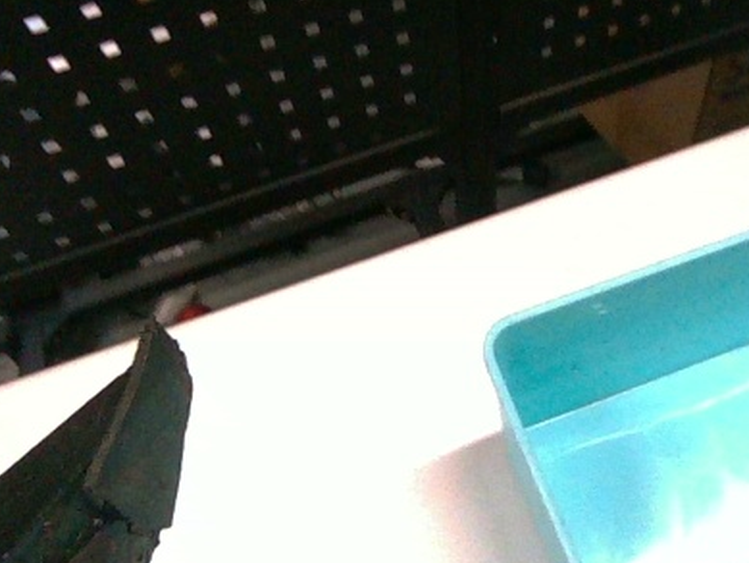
> Looking at the gripper, is the blue box off to its left or its right?
right
> Along the tool's pointing axis, how far past the tip is the blue box? Give it in inches.
roughly 7.4 inches
